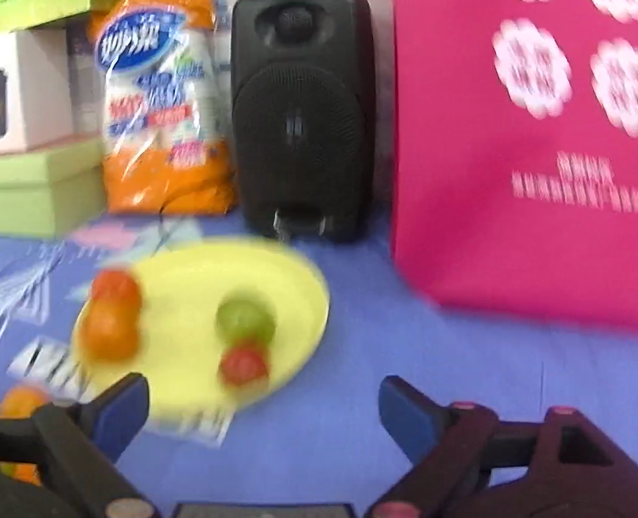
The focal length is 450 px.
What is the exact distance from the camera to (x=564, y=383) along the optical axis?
26.8 cm

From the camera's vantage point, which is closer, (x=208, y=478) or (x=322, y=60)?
(x=208, y=478)

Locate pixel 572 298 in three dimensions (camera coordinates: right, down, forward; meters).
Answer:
(0.198, 0.029, 0.313)

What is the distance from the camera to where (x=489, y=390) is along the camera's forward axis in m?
0.264

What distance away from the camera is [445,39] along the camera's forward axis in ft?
0.967

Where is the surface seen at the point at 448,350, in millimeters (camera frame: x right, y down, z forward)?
(88, 61, 294)

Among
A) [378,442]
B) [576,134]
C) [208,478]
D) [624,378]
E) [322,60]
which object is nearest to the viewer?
[208,478]

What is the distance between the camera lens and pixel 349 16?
1.094ft

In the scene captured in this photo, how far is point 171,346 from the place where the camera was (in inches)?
11.83

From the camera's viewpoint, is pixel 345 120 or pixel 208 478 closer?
pixel 208 478

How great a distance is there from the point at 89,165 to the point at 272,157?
0.733 ft

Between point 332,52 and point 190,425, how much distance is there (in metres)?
0.299

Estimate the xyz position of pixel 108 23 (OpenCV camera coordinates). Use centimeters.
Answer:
(-22.2, -26.1, 41.0)

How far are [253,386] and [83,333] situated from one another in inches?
4.94

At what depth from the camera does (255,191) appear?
1.365 ft

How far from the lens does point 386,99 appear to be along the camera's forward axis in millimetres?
448

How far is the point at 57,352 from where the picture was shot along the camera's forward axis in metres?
0.289

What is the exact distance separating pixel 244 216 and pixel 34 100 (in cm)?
30.4

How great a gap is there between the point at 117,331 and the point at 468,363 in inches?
9.16

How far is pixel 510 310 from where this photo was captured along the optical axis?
32.2 cm

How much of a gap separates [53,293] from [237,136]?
0.720ft

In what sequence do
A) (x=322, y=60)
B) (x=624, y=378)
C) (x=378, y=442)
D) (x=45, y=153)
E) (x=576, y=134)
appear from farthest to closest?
(x=45, y=153) → (x=322, y=60) → (x=576, y=134) → (x=624, y=378) → (x=378, y=442)

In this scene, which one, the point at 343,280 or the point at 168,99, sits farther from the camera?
the point at 168,99
